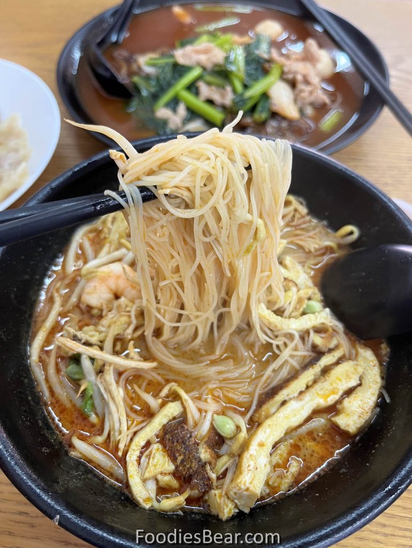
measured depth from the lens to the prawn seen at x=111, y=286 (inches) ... 10.1
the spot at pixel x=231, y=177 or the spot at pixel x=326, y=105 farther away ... spot at pixel x=326, y=105
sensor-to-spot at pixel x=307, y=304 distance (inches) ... 10.2
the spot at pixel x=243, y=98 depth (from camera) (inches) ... 13.9
